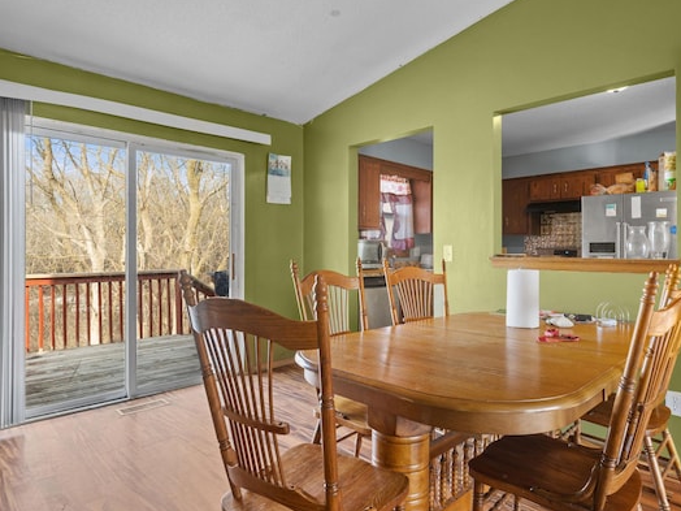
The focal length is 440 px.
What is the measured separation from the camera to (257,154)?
4.21 m

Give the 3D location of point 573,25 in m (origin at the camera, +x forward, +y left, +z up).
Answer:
(2.70, -1.43, 1.41)

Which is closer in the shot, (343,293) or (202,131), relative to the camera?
(343,293)

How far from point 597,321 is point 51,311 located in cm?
469

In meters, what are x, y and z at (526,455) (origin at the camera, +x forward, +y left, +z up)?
(1.40, -0.59, -0.63)

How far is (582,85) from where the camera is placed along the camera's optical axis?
2669 mm

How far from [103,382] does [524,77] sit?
4055 millimetres

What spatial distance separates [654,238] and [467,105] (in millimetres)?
1503

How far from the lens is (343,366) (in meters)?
1.38

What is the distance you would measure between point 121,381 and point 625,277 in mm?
3861

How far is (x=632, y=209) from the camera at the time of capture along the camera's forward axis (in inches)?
144

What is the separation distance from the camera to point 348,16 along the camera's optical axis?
289 centimetres

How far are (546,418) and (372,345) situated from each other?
2.44 feet

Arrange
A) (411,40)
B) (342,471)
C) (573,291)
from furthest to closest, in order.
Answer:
(411,40)
(573,291)
(342,471)

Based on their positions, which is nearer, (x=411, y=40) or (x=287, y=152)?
(x=411, y=40)

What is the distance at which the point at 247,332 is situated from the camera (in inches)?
37.8

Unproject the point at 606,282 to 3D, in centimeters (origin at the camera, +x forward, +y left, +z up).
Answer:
(260, -156, -16)

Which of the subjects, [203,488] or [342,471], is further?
[203,488]

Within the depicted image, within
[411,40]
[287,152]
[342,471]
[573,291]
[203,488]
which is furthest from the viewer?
[287,152]

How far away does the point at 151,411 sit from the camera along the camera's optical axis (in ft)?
10.5

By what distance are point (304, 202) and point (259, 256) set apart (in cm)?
80

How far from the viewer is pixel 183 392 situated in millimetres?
3644

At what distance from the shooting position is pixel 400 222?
5.76 metres
